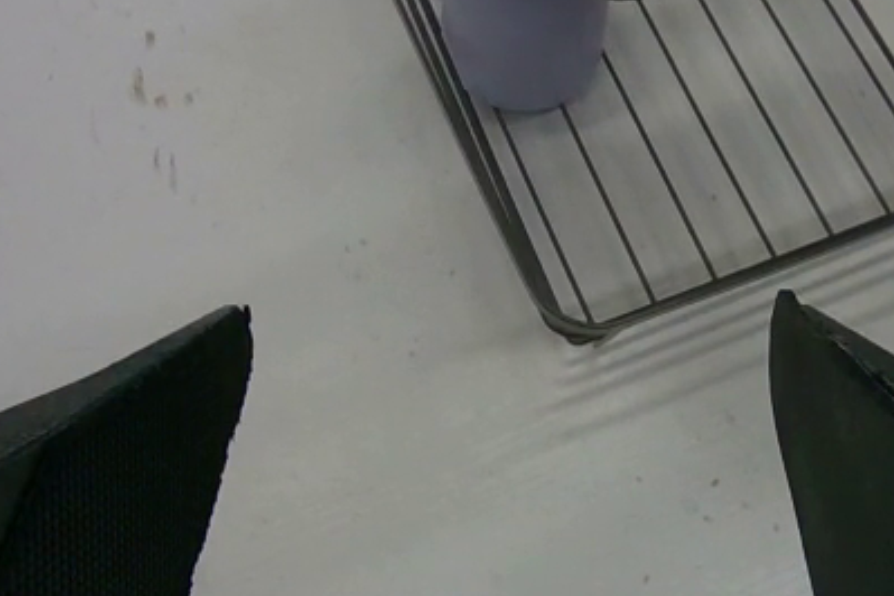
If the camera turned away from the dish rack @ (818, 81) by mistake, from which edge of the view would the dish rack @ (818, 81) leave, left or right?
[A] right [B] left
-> A
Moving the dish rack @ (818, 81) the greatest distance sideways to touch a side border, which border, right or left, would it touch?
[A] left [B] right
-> A
